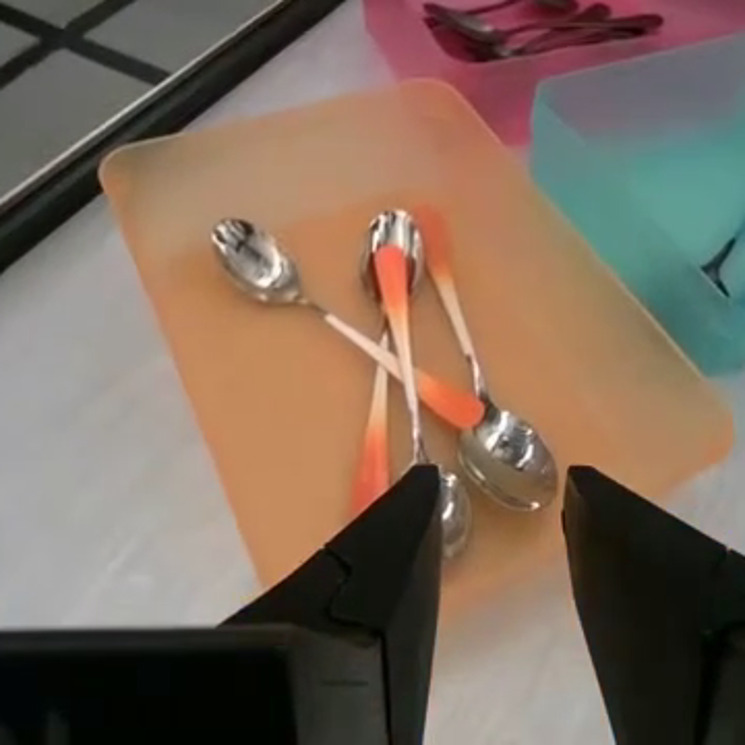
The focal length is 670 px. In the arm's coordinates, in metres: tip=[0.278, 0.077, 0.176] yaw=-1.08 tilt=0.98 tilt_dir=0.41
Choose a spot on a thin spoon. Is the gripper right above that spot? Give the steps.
Thin spoon: at (257, 265)
Where the gripper would land: (416, 701)
Gap right in the picture ≈ -0.086 m
Gap up in the picture ≈ 0.195 m
Picture right, in the arm's axes = (cos(yaw), sin(yaw)) = (cos(-1.08), sin(-1.08)) = (0.471, -0.882)
Picture up, in the arm's axes = (-sin(yaw), cos(yaw)) = (0.882, 0.471)
Move = gap right * picture right + gap up * picture up = -0.086 * (0.471, -0.882) + 0.195 * (0.882, 0.471) = (0.131, 0.168) m
Goal = tip + move = (0.278, 0.077) + (0.131, 0.168) = (0.409, 0.245) m
Length of the move = sqrt(0.131^2 + 0.168^2) = 0.213 m
Lined up (within 0.02 m)? 0.213 >= 0.02, so no
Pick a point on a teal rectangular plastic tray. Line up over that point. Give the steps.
Teal rectangular plastic tray: at (667, 127)
Where the gripper would land: (416, 701)
Gap right in the picture ≈ 0.158 m
Gap up in the picture ≈ 0.350 m
Picture right, in the arm's axes = (cos(yaw), sin(yaw)) = (cos(-1.08), sin(-1.08)) = (0.471, -0.882)
Picture up, in the arm's axes = (-sin(yaw), cos(yaw)) = (0.882, 0.471)
Move = gap right * picture right + gap up * picture up = 0.158 * (0.471, -0.882) + 0.350 * (0.882, 0.471) = (0.383, 0.025) m
Goal = tip + move = (0.278, 0.077) + (0.383, 0.025) = (0.661, 0.102) m
Length of the move = sqrt(0.383^2 + 0.025^2) = 0.384 m
Lined up already (within 0.02 m)? 0.384 >= 0.02, so no
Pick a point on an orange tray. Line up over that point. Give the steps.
Orange tray: at (303, 168)
Where the gripper would land: (416, 701)
Gap right in the picture ≈ -0.070 m
Gap up in the picture ≈ 0.252 m
Picture right, in the arm's axes = (cos(yaw), sin(yaw)) = (cos(-1.08), sin(-1.08)) = (0.471, -0.882)
Picture up, in the arm's axes = (-sin(yaw), cos(yaw)) = (0.882, 0.471)
Move = gap right * picture right + gap up * picture up = -0.070 * (0.471, -0.882) + 0.252 * (0.882, 0.471) = (0.189, 0.180) m
Goal = tip + move = (0.278, 0.077) + (0.189, 0.180) = (0.467, 0.257) m
Length of the move = sqrt(0.189^2 + 0.180^2) = 0.261 m
Lined up already (within 0.02 m)? 0.261 >= 0.02, so no
